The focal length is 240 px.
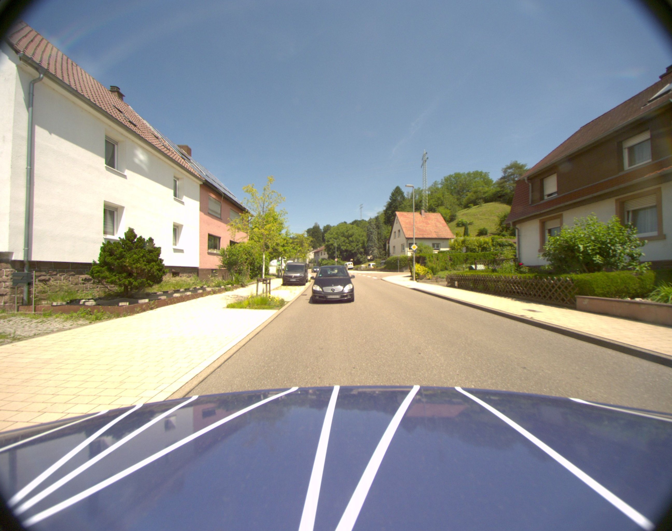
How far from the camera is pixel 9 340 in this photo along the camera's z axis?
16.4ft

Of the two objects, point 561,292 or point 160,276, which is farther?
point 160,276

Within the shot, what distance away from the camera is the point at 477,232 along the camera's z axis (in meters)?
54.5

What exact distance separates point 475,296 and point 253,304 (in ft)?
31.7

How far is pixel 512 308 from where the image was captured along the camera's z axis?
25.0 ft

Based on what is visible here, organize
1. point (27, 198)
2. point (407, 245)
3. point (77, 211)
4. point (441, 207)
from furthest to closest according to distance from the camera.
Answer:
point (441, 207) > point (407, 245) > point (77, 211) > point (27, 198)

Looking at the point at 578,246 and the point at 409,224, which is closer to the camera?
the point at 578,246

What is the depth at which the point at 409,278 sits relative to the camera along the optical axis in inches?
915

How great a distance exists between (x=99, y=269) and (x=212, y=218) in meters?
10.0

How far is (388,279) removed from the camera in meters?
22.7

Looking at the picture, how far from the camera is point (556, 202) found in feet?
38.5

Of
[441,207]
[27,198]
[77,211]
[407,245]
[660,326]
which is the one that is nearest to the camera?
[660,326]

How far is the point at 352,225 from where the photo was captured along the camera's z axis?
74373 millimetres

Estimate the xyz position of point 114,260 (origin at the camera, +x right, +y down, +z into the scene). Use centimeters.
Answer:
(-743, -24, 789)

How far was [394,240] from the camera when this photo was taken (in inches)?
1828

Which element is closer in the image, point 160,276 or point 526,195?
point 160,276

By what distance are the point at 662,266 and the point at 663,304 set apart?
4337 millimetres

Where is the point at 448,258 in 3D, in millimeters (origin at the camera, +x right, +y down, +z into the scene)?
(13341, -1138, 28338)

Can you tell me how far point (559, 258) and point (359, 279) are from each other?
61.5ft

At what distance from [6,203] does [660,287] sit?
17519mm

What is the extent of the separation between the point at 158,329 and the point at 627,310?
36.8ft

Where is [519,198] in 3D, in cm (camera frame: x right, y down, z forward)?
(1126, -428, 1462)

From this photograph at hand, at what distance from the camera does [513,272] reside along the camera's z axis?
11.5 m
